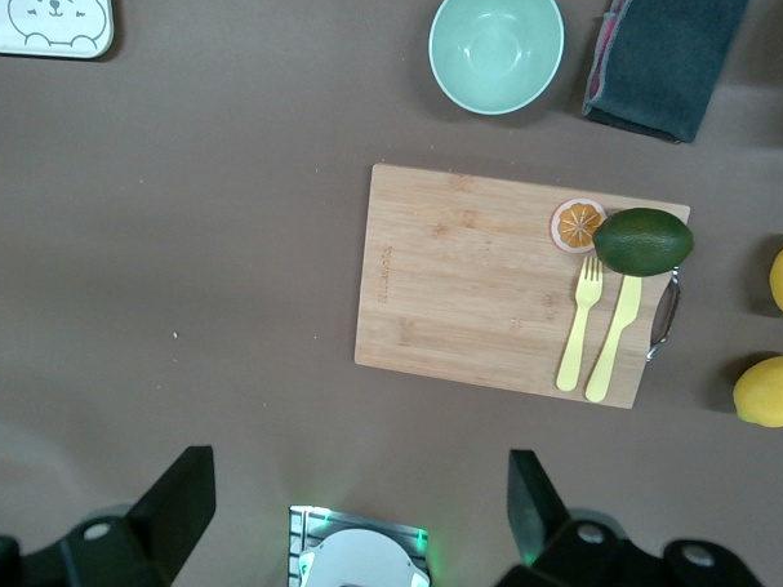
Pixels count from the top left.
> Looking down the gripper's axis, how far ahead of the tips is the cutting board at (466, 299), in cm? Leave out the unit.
39.7
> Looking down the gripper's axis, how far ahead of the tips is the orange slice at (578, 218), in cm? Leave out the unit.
35.9
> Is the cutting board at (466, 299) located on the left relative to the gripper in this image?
No
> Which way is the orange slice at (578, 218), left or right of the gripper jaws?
right
